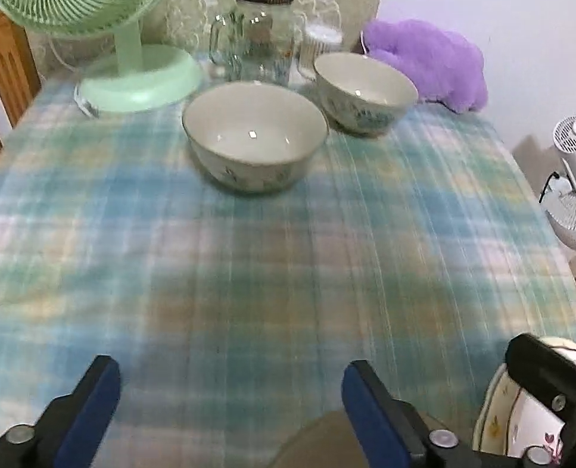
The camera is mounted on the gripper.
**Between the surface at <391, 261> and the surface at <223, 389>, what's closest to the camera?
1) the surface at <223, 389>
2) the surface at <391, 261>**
1

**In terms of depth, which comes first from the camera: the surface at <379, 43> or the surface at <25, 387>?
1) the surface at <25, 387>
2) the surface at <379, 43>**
1

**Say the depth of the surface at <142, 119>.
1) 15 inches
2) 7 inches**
1

